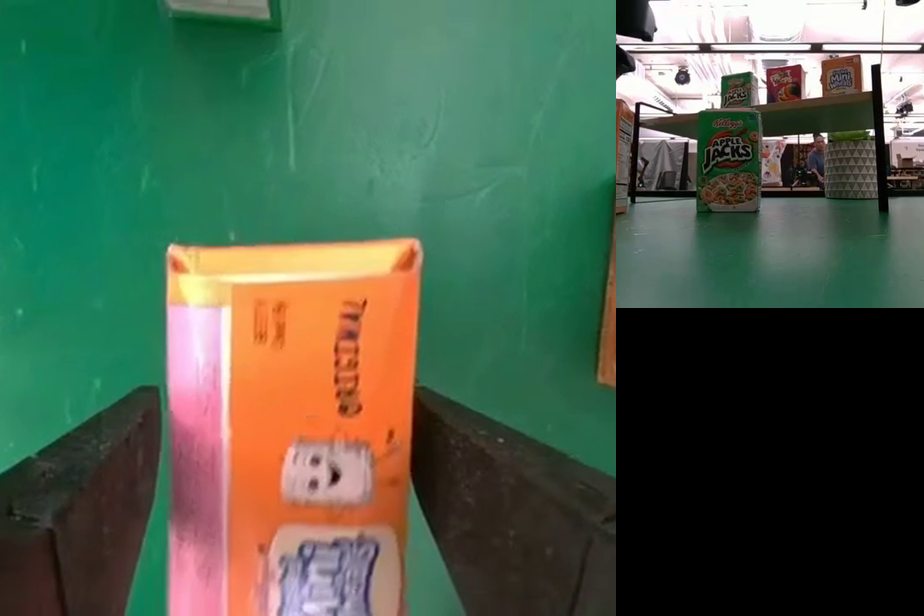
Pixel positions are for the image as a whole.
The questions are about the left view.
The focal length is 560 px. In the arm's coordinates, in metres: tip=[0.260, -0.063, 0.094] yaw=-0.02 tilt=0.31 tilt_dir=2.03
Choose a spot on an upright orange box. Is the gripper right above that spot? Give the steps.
Upright orange box: at (305, 430)
Going straight down, the gripper lands at: (283, 410)
Gap right in the picture ≈ 0.005 m
Gap up in the picture ≈ 0.003 m
Picture right, in the arm's axes = (cos(yaw), sin(yaw)) = (cos(-0.02), sin(-0.02)) = (1.000, -0.020)
Picture up, in the arm's axes = (-sin(yaw), cos(yaw)) = (0.020, 1.000)
Move = gap right · picture right + gap up · picture up = 0.005 · (1.000, -0.020) + 0.003 · (0.020, 1.000) = (0.005, 0.003) m
New position = tip + move = (0.260, -0.063) + (0.005, 0.003) = (0.265, -0.060) m
Distance to move = √(0.005² + 0.003²) = 0.006 m
Lined up (within 0.02 m)? 0.006 < 0.02, so yes
